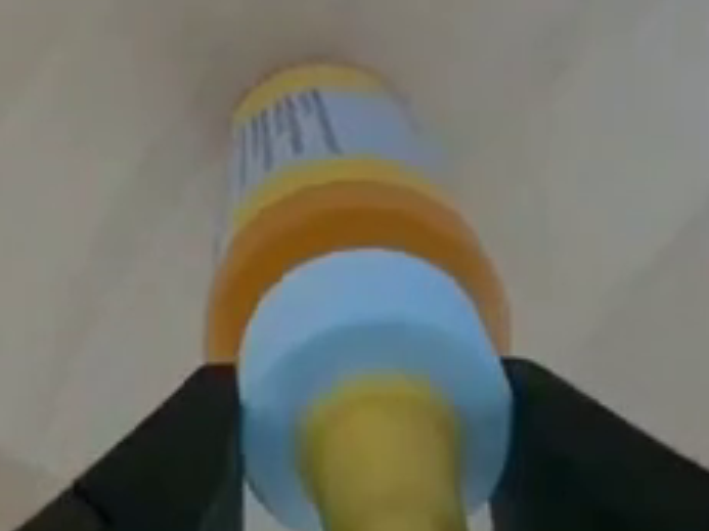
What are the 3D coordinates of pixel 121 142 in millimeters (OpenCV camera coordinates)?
(-42, -22, 175)

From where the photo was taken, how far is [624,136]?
19.6 centimetres

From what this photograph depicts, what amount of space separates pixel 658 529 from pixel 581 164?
0.13 metres

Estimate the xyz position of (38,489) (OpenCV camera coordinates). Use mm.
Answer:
(-65, 46, 198)

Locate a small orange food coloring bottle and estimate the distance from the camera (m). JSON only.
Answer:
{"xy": [348, 237], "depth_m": 0.105}

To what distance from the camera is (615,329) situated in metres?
0.21

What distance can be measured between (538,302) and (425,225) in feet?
0.34

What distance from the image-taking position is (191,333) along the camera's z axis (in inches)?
7.56

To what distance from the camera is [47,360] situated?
0.19 meters

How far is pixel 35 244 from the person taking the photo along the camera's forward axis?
0.18m

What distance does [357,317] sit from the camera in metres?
0.09

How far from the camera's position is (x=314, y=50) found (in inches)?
6.96

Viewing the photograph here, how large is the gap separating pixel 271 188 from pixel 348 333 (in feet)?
0.11

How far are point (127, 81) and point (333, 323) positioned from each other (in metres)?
0.10

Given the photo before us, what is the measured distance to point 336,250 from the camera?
0.342ft

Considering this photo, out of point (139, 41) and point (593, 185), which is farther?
point (593, 185)
